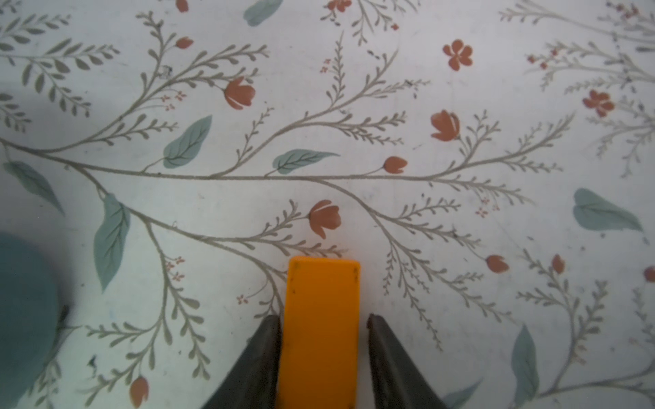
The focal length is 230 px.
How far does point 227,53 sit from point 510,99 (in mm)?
150

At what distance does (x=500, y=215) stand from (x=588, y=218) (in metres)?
0.041

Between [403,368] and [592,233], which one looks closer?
[403,368]

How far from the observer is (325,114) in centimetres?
11.6

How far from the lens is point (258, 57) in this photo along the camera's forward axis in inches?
4.79

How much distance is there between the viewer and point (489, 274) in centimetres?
10.3

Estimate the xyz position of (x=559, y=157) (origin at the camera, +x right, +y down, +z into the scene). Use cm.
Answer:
(11.5, -1.9, 11.2)

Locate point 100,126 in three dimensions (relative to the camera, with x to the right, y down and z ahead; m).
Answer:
(-0.114, -0.034, 0.115)

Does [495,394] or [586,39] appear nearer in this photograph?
[495,394]

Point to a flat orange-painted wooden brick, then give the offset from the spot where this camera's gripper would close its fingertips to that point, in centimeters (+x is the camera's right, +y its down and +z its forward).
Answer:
(321, 329), offset (-0.1, -0.5, -1.0)

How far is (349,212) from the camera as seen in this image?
107mm

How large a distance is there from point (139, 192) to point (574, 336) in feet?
0.674

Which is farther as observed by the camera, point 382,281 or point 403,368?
point 382,281

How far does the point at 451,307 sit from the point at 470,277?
0.050 feet

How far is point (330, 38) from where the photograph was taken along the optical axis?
0.406ft

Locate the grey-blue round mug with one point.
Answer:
(21, 311)

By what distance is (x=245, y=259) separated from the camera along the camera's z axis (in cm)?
10.4

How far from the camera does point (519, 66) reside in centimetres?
12.1

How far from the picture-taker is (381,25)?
4.93 inches
